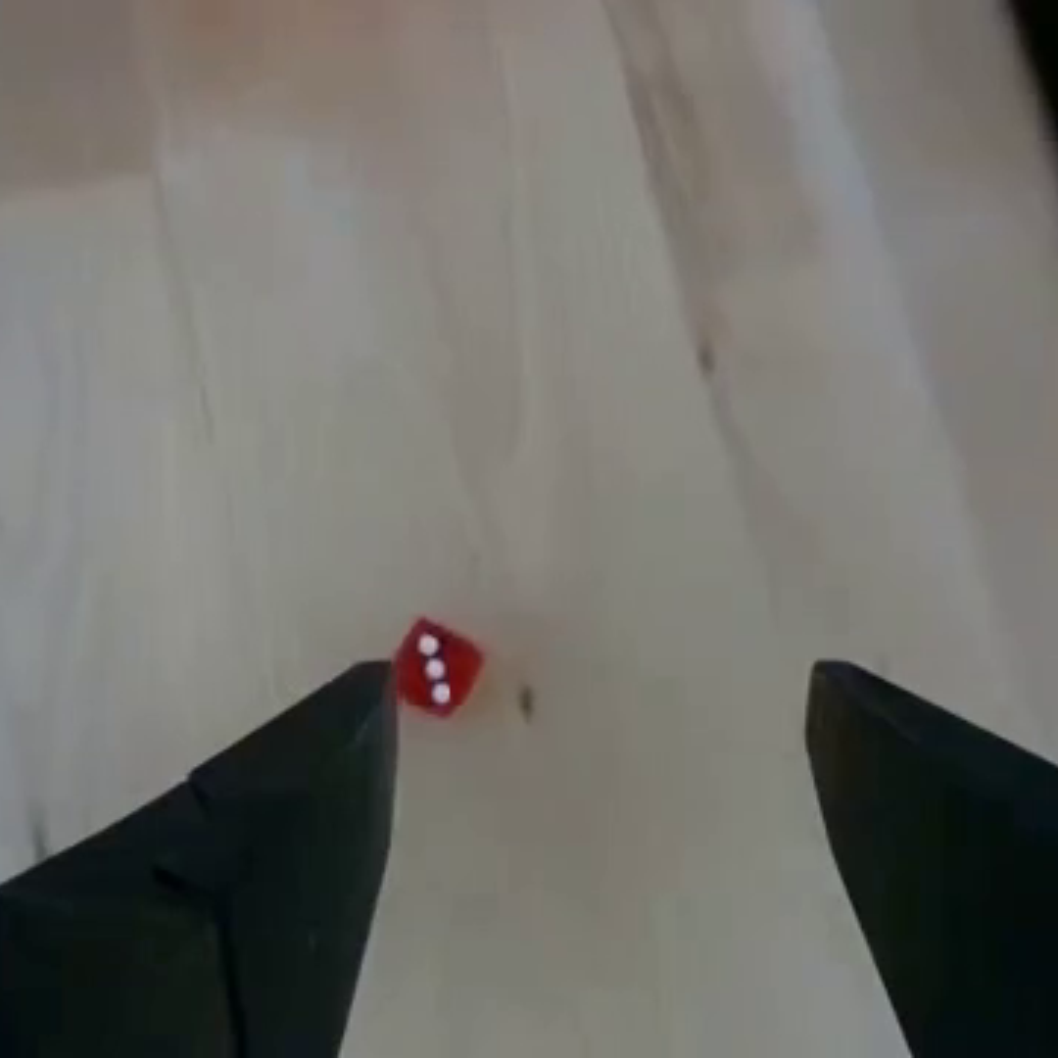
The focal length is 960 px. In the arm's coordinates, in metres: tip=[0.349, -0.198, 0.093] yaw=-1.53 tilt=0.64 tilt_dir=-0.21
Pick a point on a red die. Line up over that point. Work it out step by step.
Red die: pixel (442, 659)
Going straight down, the gripper lands at: (474, 749)
Gap right in the image ≈ -0.007 m
Gap up in the image ≈ 0.017 m
Image right, in the arm's axes = (cos(yaw), sin(yaw)) = (cos(-1.53), sin(-1.53)) = (0.041, -0.999)
Image up, in the arm's axes = (-sin(yaw), cos(yaw)) = (0.999, 0.041)
Move = gap right × image right + gap up × image up = -0.007 × (0.041, -0.999) + 0.017 × (0.999, 0.041) = (0.017, 0.008) m
New position = tip + move = (0.349, -0.198) + (0.017, 0.008) = (0.366, -0.190) m
Distance to move = √(0.017² + 0.008²) = 0.019 m
Lined up already (within 0.02 m)? 0.019 < 0.02, so yes
